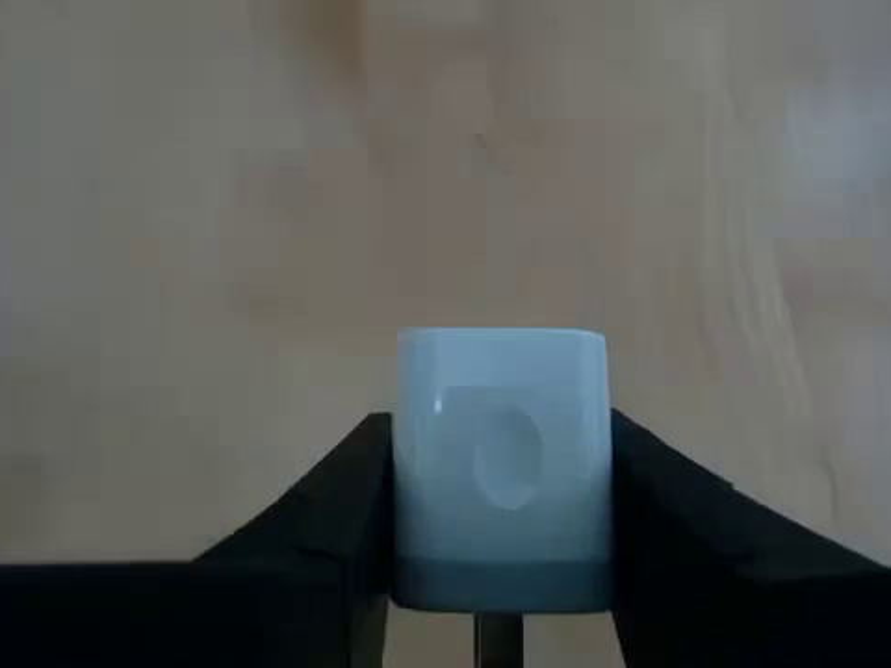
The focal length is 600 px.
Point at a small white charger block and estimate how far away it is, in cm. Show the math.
Location: (503, 436)
Opposite edges: (503, 329), (503, 611)
Span in the image = 611 − 329 = 282 px
Physical span ≈ 3.8 cm
Depth = focal length × physical span / span in the image = 600 × 3.8 / 282 = 8.1 cm
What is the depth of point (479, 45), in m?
0.218
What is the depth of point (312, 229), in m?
0.189
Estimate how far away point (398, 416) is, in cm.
8.6
